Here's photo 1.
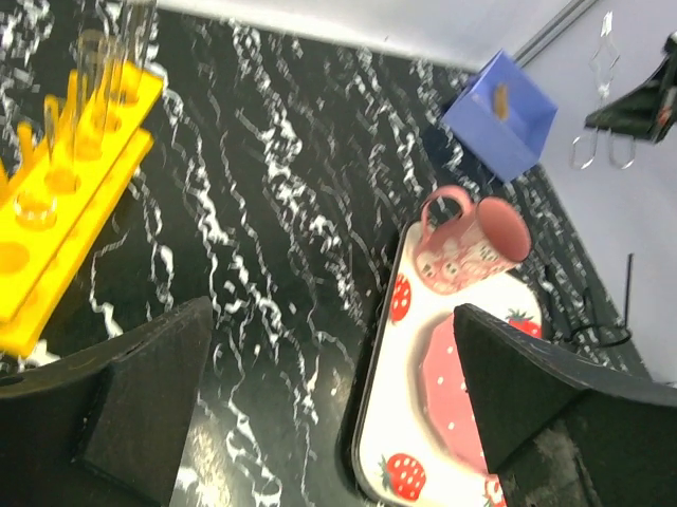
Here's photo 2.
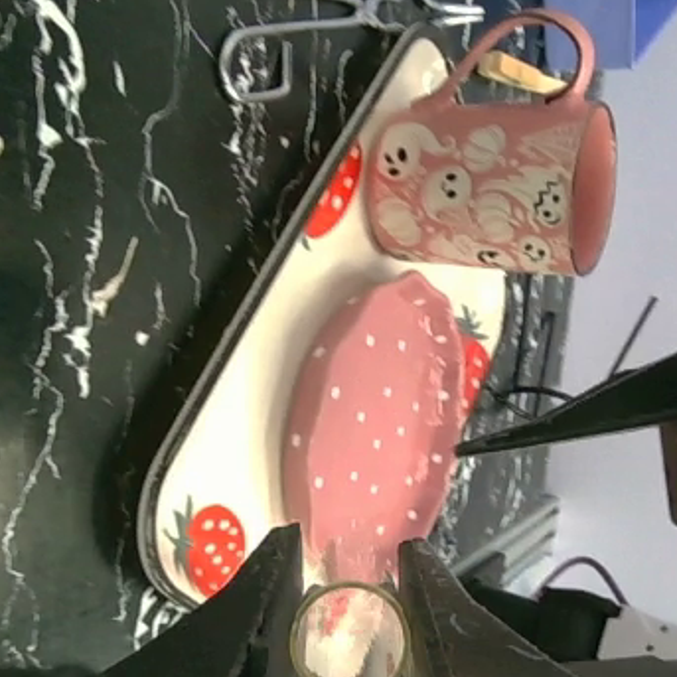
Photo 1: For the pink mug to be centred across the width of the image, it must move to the left.
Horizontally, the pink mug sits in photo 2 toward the right.
